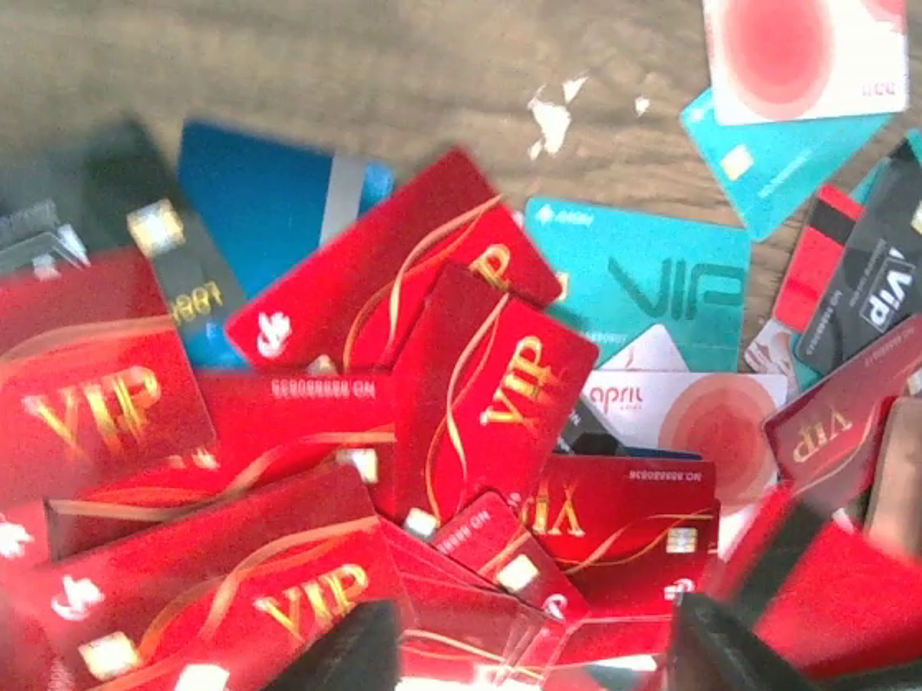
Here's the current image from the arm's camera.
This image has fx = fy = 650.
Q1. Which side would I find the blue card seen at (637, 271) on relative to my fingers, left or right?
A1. Right.

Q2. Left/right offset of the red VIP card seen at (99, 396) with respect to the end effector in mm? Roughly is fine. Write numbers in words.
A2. Left: one hundred ten millimetres.

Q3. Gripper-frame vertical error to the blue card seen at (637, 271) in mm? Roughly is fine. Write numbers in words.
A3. Up: twenty millimetres.

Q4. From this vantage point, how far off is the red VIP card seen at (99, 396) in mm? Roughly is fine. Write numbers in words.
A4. One hundred sixty-two millimetres.

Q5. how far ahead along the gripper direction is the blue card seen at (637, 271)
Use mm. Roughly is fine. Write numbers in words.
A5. One hundred forty-two millimetres.

